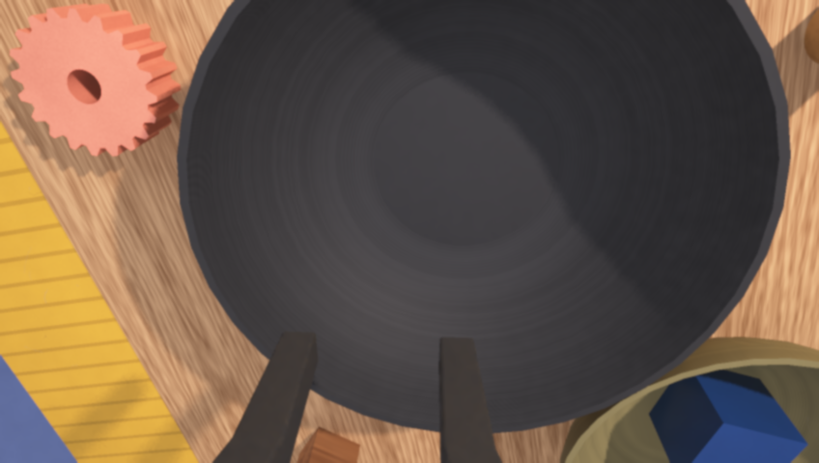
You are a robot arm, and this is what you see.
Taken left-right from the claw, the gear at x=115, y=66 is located 101 millimeters to the left.
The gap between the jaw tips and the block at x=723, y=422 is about 172 millimeters.
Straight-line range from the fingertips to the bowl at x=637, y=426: 208 millimeters.
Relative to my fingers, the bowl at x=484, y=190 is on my right.
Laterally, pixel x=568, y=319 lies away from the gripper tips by 71 millimeters to the right.
